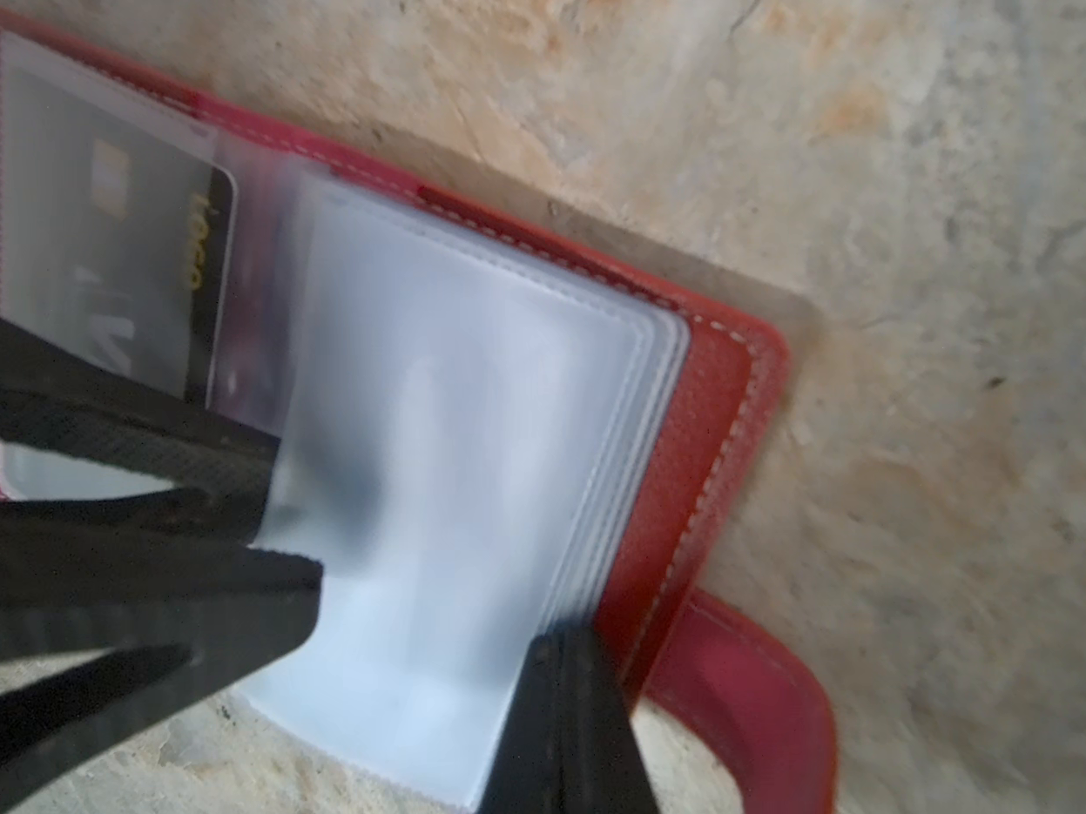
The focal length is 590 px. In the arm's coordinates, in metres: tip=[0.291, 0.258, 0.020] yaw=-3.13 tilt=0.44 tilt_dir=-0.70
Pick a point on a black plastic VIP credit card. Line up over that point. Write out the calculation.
Black plastic VIP credit card: pixel (115, 203)
Where the gripper would land: (573, 637)
Error right in the picture ~ -0.091 m
Error up in the picture ~ 0.070 m
Picture right, in the arm's axes = (cos(yaw), sin(yaw)) = (cos(-3.13), sin(-3.13)) = (-1.000, -0.012)
Picture up, in the arm's axes = (-sin(yaw), cos(yaw)) = (0.012, -1.000)
Move = error right * picture right + error up * picture up = -0.091 * (-1.000, -0.012) + 0.070 * (0.012, -1.000) = (0.092, -0.069) m
New position = tip + move = (0.291, 0.258) + (0.092, -0.069) = (0.383, 0.189) m
Distance to move = sqrt(0.092**2 + (-0.069)**2) = 0.115 m
Lined up before the move (within 0.02 m)? 0.115 >= 0.02, so no
